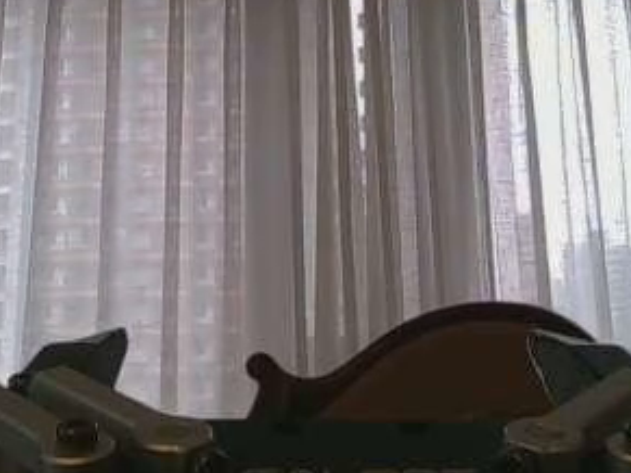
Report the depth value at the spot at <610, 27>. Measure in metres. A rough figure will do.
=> 2.6 metres.
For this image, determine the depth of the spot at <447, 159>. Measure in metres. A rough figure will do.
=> 2.6 metres.
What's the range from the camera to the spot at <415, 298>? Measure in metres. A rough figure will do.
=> 2.5 metres.
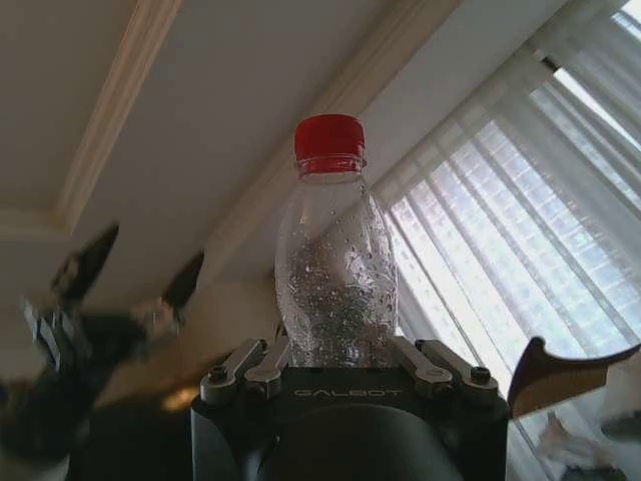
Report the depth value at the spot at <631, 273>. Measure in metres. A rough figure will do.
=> 1.9 metres.
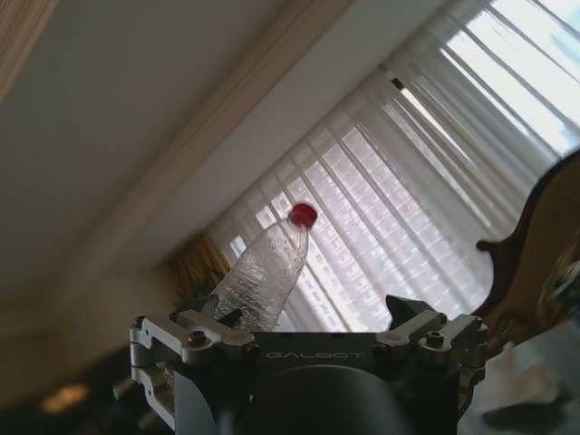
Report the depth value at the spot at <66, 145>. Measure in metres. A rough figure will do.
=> 1.9 metres.
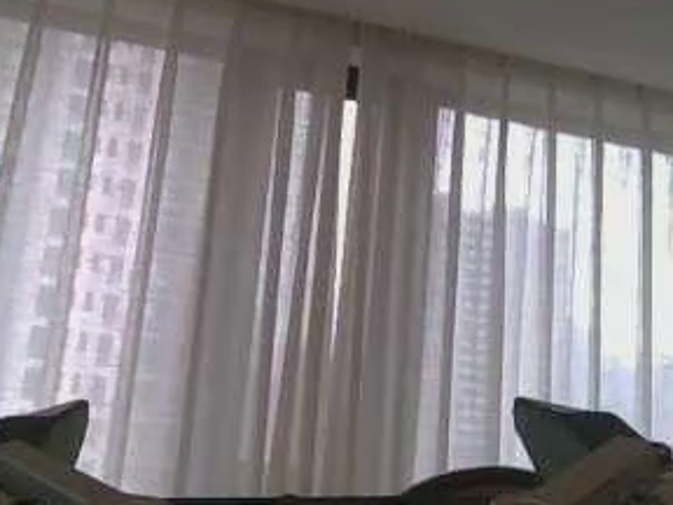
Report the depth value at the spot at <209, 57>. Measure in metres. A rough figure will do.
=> 2.7 metres.
